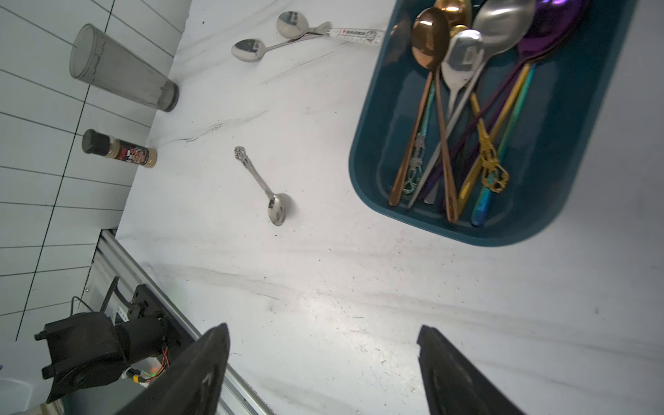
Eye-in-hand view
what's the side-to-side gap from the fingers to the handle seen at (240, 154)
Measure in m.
left 0.137 m
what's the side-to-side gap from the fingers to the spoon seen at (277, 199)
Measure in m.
left 0.064 m
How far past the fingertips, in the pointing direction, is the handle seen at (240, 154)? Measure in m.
0.312 m
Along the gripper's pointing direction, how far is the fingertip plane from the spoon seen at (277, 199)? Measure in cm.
22.9 cm
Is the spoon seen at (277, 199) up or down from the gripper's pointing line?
down
